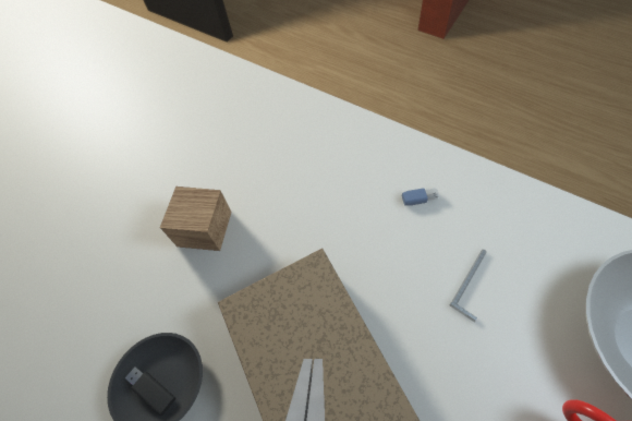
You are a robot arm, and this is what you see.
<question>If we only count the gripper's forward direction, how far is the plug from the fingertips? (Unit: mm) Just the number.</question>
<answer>333</answer>
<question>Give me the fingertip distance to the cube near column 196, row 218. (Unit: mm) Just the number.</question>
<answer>312</answer>
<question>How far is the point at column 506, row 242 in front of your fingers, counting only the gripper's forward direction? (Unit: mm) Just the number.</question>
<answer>300</answer>
